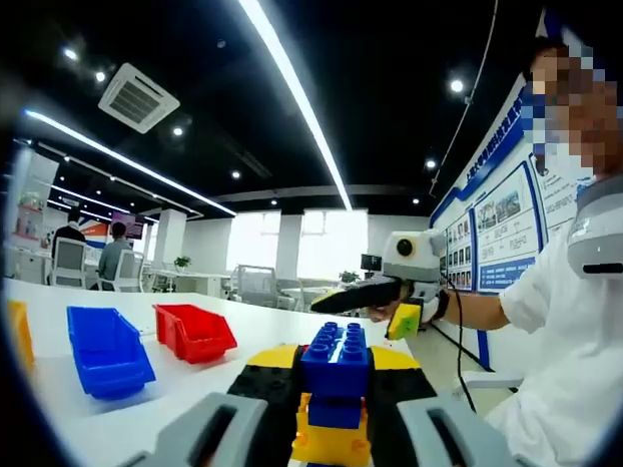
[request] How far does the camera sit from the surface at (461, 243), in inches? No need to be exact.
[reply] About 106 in.
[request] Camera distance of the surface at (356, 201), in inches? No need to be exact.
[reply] It's 192 in away.
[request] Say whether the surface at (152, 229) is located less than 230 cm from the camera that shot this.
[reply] No
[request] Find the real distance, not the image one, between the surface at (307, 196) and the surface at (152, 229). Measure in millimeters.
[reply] My estimate is 4998 mm.
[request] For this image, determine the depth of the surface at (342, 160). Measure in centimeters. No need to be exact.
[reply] About 345 cm from the camera.
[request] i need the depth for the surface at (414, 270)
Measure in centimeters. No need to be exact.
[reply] About 24 cm.
